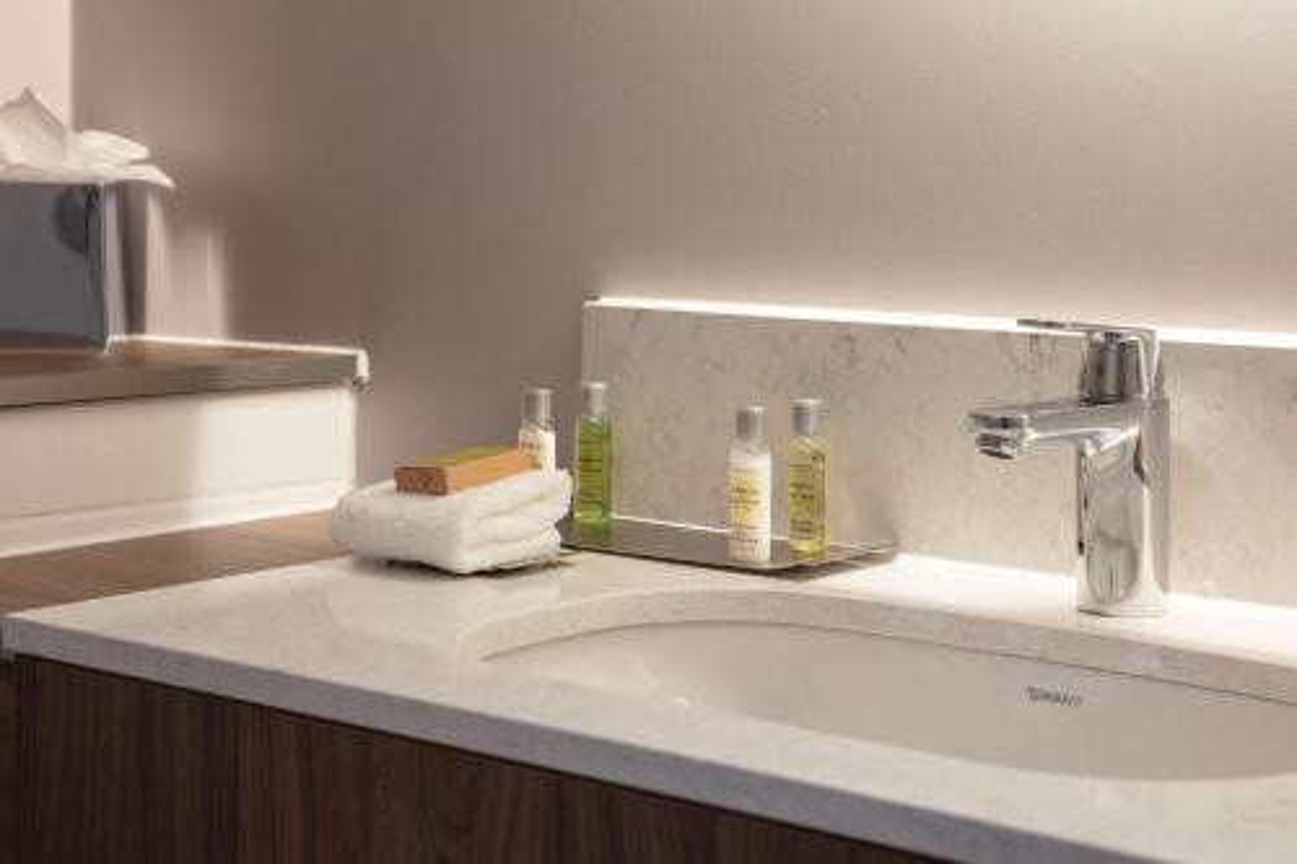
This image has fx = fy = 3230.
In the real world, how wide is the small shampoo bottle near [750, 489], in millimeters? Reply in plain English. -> The physical width of the small shampoo bottle near [750, 489] comes out to 24 mm.
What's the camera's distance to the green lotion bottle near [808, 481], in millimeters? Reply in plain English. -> From the lens, the green lotion bottle near [808, 481] is about 1985 mm away.
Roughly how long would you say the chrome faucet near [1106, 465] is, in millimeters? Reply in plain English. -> Tip to tip, the chrome faucet near [1106, 465] measures about 167 mm.
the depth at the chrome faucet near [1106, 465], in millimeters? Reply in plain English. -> The camera is separated from the chrome faucet near [1106, 465] by 1849 mm.
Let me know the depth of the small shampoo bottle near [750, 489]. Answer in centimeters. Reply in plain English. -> The small shampoo bottle near [750, 489] sits 196.9 cm from the camera.
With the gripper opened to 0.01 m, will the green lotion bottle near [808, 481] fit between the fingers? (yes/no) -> No.
